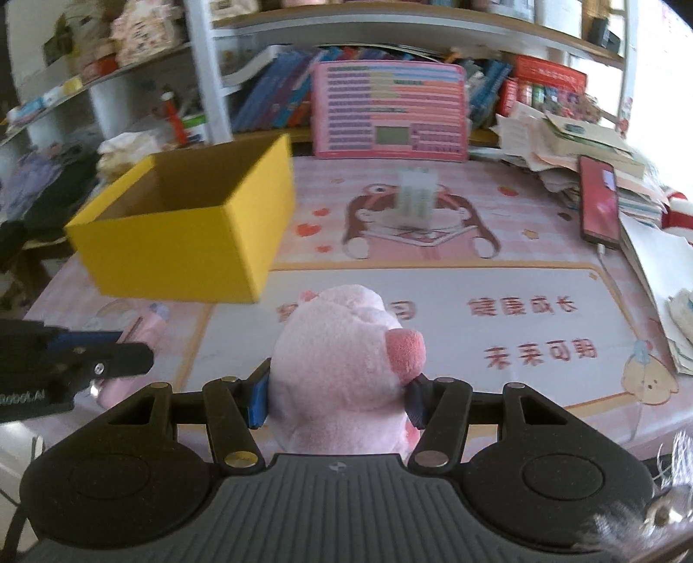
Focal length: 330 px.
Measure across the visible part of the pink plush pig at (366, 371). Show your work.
Real span ≈ 5.3 cm
Edges: (270, 366), (419, 374)
Span in the image = sqrt((419 - 270)^2 + (374 - 366)^2) = 149 px
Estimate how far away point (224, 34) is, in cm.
51.9
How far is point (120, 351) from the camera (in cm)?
13.9
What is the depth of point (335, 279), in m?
0.355
